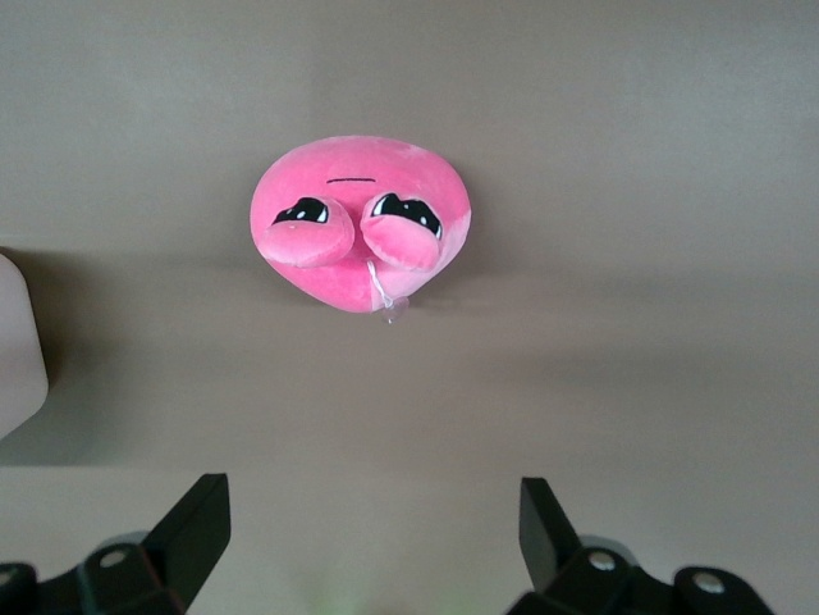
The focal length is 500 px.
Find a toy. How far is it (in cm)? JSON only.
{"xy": [360, 218], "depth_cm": 34.6}
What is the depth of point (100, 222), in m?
0.508
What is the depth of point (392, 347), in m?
0.538
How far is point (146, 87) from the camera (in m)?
0.471
